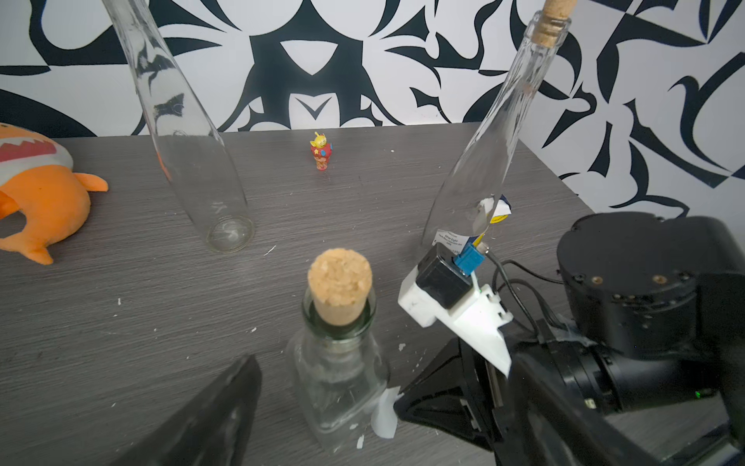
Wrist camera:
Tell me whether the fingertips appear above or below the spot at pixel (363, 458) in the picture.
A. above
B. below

A

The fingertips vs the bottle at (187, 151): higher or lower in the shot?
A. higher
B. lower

B

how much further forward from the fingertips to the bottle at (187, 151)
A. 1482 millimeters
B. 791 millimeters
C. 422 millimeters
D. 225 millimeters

D

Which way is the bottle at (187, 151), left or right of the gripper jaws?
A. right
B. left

B

